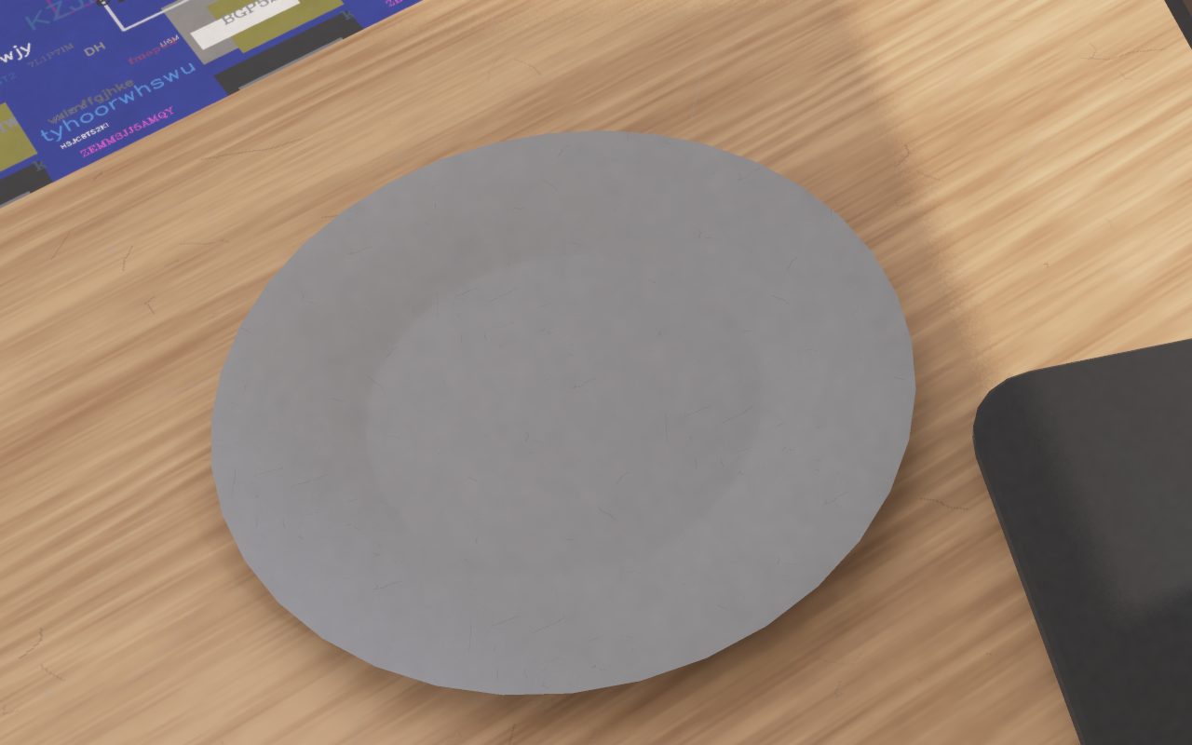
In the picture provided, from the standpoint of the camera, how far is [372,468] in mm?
626

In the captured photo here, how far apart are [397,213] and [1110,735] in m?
0.317

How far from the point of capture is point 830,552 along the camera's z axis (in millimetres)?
568

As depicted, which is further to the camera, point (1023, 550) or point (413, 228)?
point (413, 228)

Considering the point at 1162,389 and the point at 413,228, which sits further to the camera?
the point at 413,228

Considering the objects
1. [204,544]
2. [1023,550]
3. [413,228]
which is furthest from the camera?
[413,228]

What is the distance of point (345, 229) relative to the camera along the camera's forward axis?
680 millimetres

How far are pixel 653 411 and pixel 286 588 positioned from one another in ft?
0.450

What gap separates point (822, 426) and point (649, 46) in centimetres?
21.4

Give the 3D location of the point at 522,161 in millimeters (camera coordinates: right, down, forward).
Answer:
(-28, -79, 693)

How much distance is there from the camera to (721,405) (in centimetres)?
62.5

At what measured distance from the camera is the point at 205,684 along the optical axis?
585mm

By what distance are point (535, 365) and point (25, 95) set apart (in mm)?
1227

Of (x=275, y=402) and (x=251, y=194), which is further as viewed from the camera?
(x=251, y=194)

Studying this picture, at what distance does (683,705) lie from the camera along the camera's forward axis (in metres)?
0.561

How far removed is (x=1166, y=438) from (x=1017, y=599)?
0.243 feet

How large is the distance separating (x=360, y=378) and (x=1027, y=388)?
22.9cm

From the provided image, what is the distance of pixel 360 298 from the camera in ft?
2.185

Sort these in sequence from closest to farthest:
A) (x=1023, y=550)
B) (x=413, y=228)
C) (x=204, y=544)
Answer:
(x=1023, y=550)
(x=204, y=544)
(x=413, y=228)

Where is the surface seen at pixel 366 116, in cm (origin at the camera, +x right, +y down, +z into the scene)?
(-9.3, -10.3, 74.1)

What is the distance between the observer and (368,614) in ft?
1.894

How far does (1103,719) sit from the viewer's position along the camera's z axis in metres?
0.531

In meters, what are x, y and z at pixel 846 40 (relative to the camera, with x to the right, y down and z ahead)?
(0.100, -0.133, 0.736)
